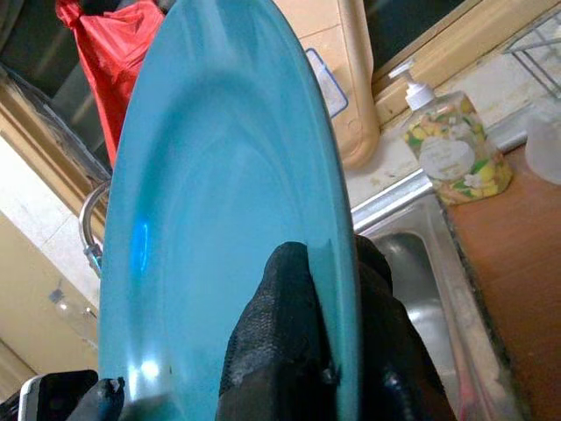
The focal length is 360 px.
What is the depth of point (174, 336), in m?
0.194
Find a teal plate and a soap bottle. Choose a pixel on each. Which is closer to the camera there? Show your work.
Teal plate: pixel (226, 174), depth ≈ 14.8 cm
Soap bottle: pixel (465, 166), depth ≈ 39.4 cm
Compare the depths: 14.8 < 39.4
Closer: teal plate
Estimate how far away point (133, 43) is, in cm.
66.3
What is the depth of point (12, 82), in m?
0.777
